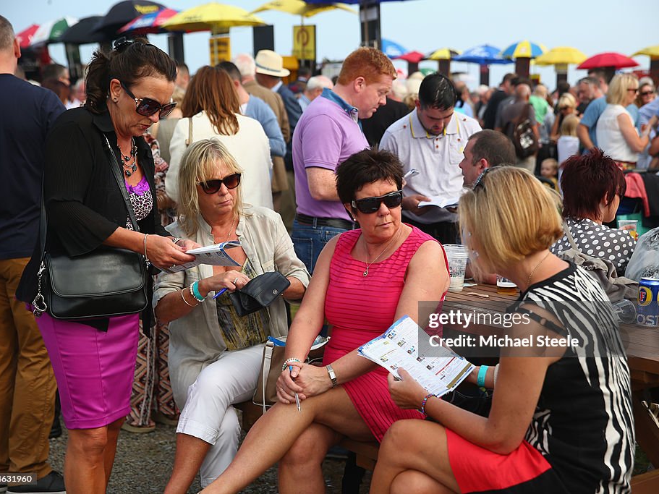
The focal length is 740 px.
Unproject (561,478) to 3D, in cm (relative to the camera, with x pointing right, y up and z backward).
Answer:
(67, -67, -213)

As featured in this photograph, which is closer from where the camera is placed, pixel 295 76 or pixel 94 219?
pixel 94 219

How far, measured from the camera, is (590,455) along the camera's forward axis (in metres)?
2.11

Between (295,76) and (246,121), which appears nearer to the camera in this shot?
(246,121)

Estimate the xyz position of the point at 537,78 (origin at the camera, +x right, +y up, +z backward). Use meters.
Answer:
(7.19, 5.82, -25.46)

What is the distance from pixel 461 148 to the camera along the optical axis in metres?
4.79

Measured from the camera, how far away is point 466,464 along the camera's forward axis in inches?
87.0

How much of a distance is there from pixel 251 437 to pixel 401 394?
0.69 meters

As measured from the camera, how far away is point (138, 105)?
267 centimetres

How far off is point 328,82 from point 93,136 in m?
6.04

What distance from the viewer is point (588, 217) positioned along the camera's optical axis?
11.4ft

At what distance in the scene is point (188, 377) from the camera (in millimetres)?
3274

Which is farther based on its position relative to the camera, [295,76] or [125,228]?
[295,76]

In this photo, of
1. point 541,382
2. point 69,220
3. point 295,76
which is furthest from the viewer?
point 295,76

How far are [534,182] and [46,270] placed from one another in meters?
1.70

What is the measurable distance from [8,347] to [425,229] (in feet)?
8.39

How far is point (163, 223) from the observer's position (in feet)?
15.7

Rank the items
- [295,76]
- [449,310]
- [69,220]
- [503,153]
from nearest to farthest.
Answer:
[69,220] → [449,310] → [503,153] → [295,76]

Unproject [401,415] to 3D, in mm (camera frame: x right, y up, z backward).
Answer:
(266, -625, -2747)

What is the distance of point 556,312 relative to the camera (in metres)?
2.06

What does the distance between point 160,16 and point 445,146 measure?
35.3 ft

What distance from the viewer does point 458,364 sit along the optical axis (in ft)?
8.36

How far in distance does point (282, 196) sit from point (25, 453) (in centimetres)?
386
